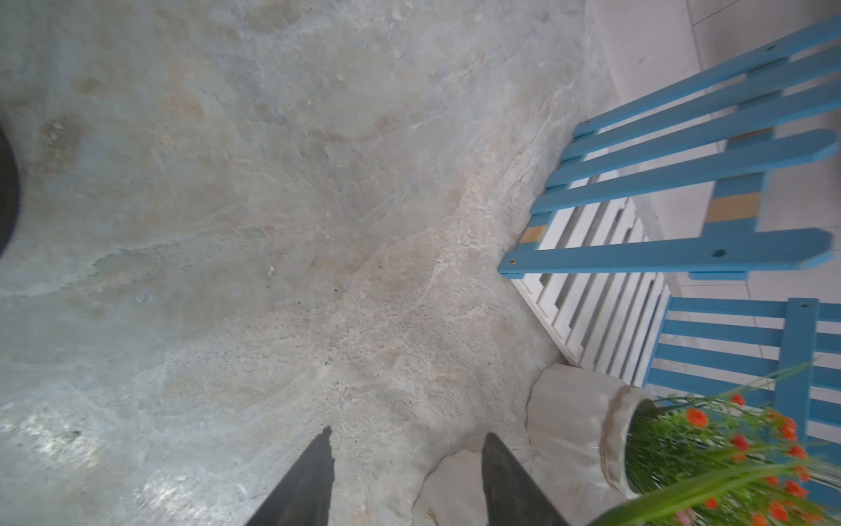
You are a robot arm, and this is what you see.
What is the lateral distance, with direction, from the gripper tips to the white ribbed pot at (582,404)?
Right by 5.6 in
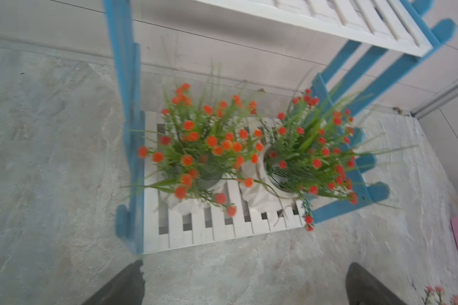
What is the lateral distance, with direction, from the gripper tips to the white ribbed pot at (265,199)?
Right by 1.0 in
